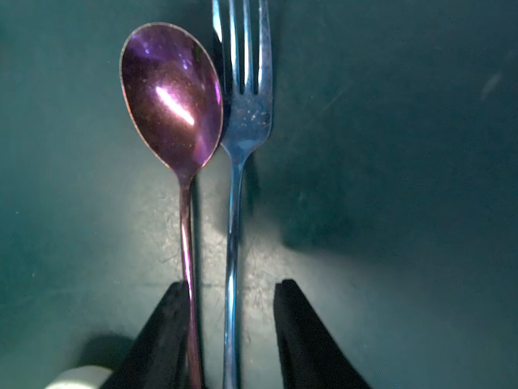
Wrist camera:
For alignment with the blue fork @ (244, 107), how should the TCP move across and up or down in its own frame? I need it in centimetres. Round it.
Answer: right: 1; up: 6
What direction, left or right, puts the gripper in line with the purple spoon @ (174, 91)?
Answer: left
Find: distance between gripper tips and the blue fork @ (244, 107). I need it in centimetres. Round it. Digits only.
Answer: 7
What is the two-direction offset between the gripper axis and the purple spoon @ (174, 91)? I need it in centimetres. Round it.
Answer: left: 2; up: 7
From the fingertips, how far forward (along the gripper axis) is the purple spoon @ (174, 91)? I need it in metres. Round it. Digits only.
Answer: 0.03
